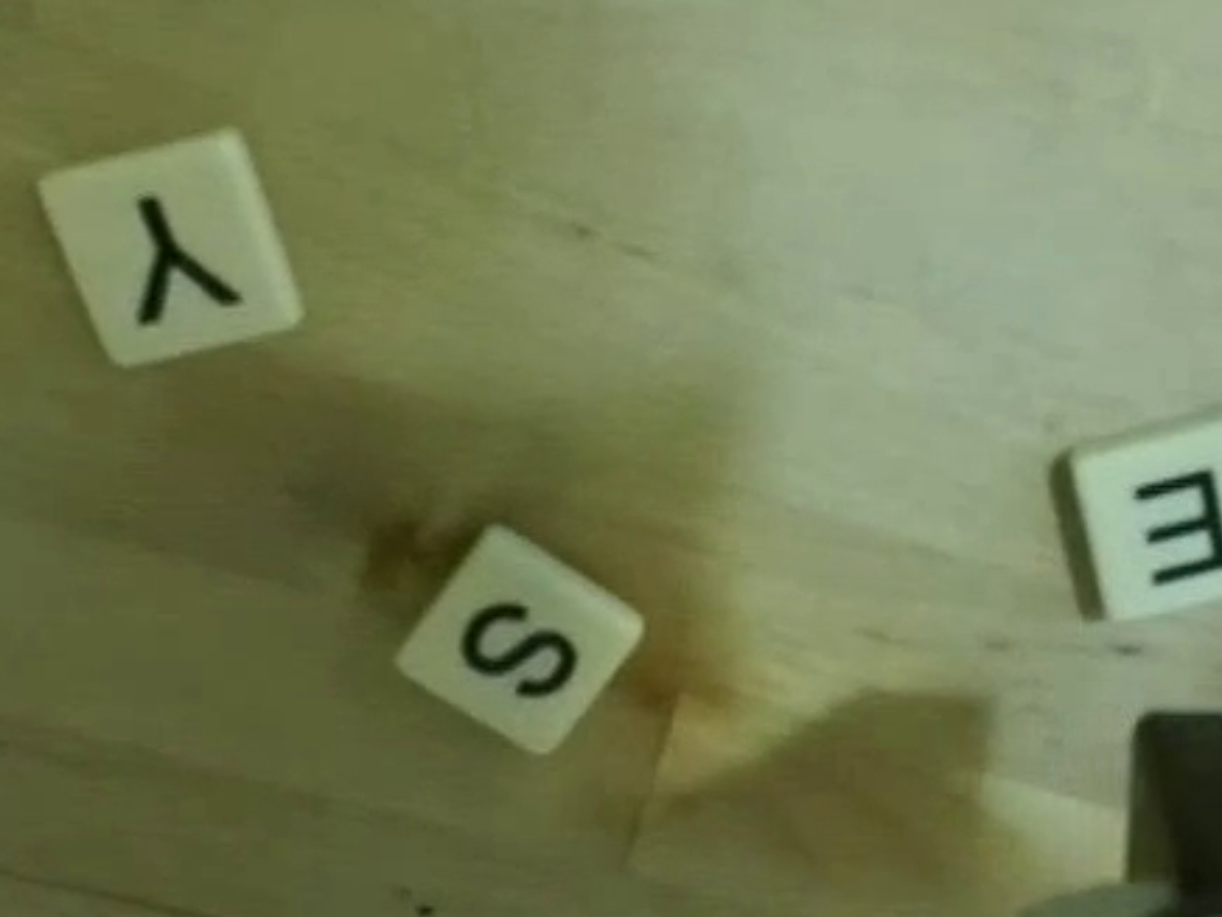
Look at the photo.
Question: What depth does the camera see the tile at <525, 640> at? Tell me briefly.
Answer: Depth: 20.8 cm.

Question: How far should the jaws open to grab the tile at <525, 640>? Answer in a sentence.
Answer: It measures about 1.9 cm.

